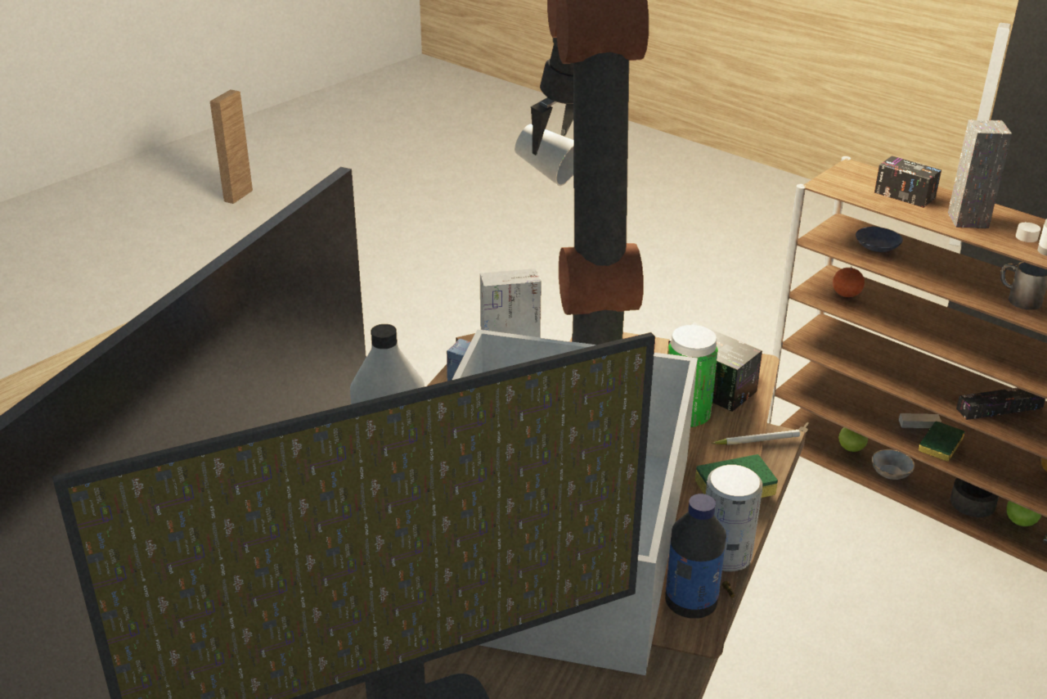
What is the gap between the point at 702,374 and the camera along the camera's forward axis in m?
1.686

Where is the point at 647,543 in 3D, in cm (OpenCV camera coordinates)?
(15.8, 24.6, 153.1)

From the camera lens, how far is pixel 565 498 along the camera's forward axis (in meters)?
1.146

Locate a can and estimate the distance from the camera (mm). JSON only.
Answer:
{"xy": [736, 511], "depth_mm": 1434}

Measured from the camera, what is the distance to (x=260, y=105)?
5.089 metres

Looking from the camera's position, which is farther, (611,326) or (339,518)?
(611,326)

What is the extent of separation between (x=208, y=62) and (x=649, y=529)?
12.501 ft

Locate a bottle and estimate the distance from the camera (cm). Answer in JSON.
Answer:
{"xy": [695, 560], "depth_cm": 137.6}

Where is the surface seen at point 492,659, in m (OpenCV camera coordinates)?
(-0.036, 0.354, 1.374)

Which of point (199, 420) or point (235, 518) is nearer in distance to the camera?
point (235, 518)

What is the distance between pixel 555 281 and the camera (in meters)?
3.897

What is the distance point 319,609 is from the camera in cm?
108.7

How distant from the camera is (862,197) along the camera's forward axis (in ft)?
9.005

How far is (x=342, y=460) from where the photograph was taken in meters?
1.012

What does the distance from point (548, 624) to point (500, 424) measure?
373mm

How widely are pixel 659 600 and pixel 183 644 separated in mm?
610

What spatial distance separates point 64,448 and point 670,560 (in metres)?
0.714

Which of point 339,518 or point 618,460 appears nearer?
point 339,518

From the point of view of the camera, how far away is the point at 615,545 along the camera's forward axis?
47.64 inches
